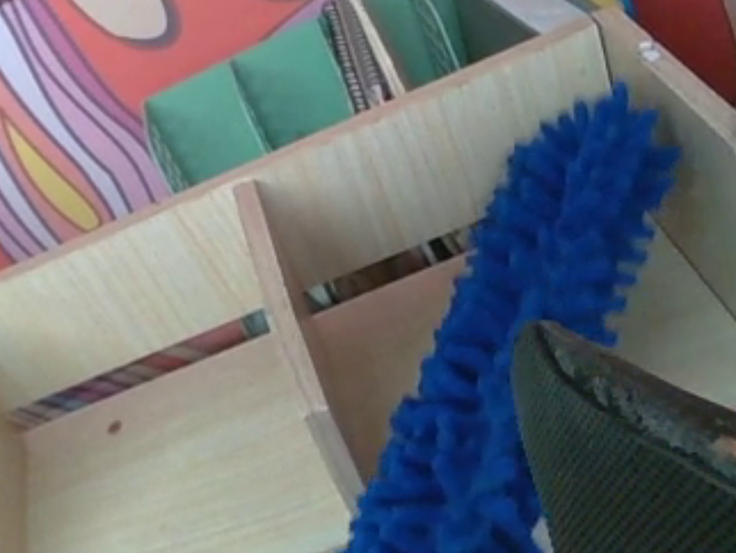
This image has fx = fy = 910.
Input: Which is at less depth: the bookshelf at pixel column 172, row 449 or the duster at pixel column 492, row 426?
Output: The duster
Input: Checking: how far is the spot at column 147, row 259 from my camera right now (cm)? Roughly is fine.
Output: ~46 cm
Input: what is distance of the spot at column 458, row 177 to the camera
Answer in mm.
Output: ~466 mm
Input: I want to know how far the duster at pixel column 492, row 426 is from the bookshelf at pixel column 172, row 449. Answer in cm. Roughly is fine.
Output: ~21 cm
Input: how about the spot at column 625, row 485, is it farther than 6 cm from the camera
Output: Yes
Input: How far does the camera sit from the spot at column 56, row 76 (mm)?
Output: ~718 mm
